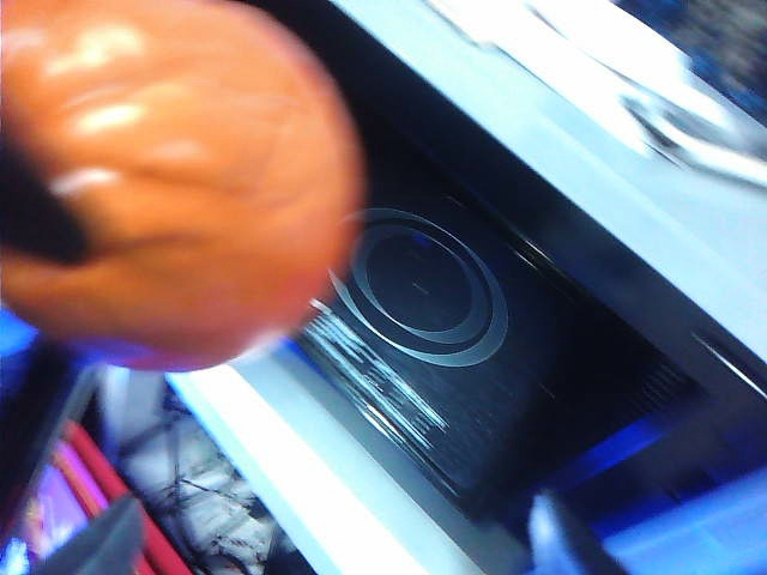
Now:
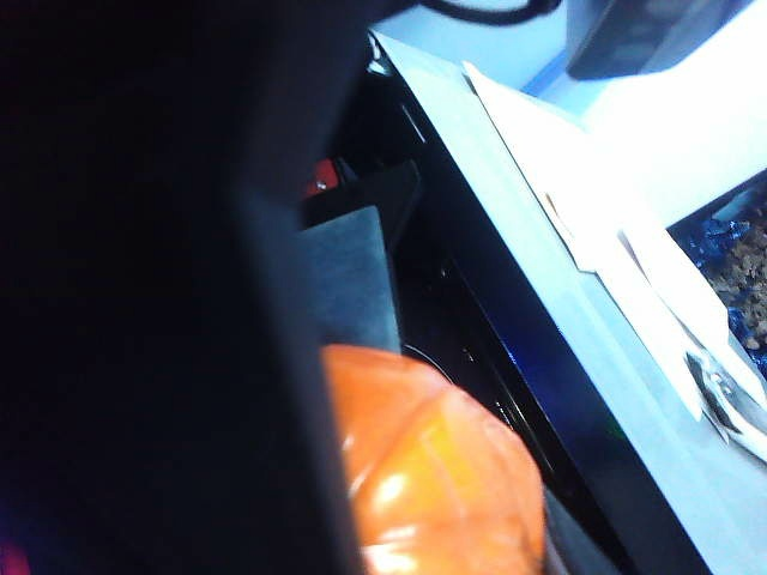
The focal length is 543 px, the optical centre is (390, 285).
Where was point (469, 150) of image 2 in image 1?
out of view
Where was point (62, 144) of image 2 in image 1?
out of view
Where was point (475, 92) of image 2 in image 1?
out of view
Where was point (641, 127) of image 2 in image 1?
out of view
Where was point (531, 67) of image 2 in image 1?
out of view
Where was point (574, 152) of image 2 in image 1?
out of view
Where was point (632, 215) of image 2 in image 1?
out of view
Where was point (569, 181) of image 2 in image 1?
out of view
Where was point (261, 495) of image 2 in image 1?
out of view
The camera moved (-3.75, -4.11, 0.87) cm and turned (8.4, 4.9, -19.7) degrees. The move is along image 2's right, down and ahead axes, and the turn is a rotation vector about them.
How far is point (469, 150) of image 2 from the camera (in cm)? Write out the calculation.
Same point in image 1: out of view, so can't triangulate
Depth ≈ 25.7 cm
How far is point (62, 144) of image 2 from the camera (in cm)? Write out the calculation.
Same point in image 1: out of view, so can't triangulate
Depth ≈ 5.1 cm
